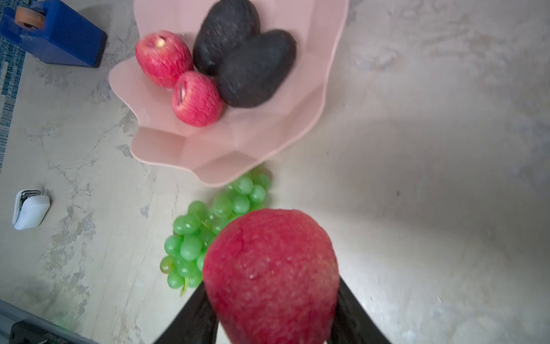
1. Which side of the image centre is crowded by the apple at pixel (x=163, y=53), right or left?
left
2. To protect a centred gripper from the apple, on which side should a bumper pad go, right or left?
left
